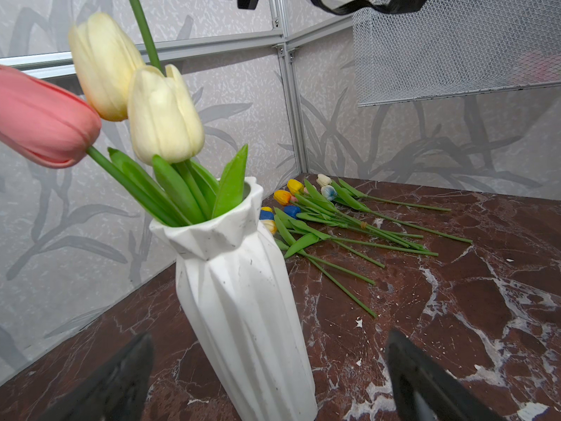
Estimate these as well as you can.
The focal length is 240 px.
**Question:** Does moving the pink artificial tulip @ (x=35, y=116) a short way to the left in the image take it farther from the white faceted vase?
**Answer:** yes

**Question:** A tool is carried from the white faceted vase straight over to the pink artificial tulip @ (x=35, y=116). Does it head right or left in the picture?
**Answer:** left

